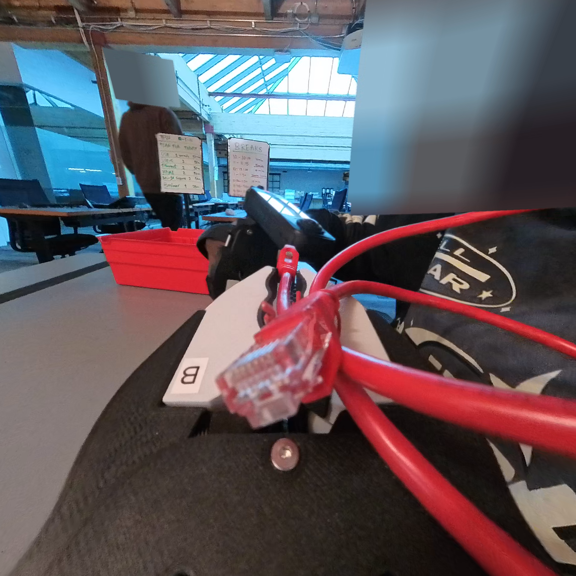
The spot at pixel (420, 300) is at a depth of 133 millimetres.
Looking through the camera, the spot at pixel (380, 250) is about 355 millimetres away.
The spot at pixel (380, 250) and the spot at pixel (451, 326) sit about 168 millimetres from each other.
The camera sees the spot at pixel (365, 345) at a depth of 79 millimetres.
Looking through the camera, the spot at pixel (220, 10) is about 3324 millimetres away.
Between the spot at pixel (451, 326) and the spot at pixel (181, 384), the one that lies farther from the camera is the spot at pixel (451, 326).
